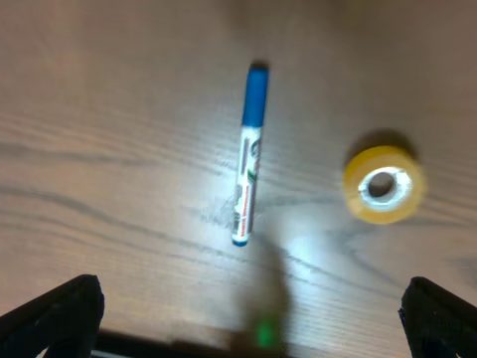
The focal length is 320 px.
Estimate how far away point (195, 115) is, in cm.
24.3
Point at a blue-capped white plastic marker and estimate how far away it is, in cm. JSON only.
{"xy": [258, 73], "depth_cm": 22.1}
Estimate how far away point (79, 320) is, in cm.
8.6
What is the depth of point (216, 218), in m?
0.27
